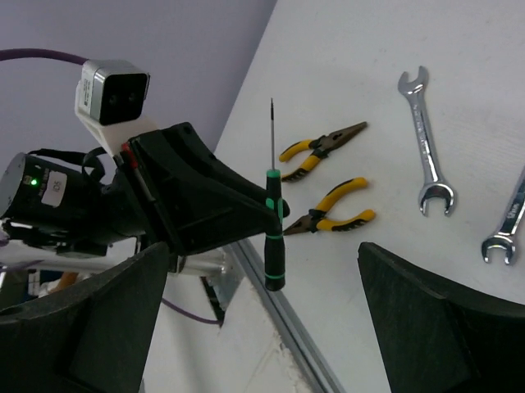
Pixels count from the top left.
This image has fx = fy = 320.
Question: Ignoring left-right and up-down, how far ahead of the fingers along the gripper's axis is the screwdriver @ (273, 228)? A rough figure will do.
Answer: 2 in

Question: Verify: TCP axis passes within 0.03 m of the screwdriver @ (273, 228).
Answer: no

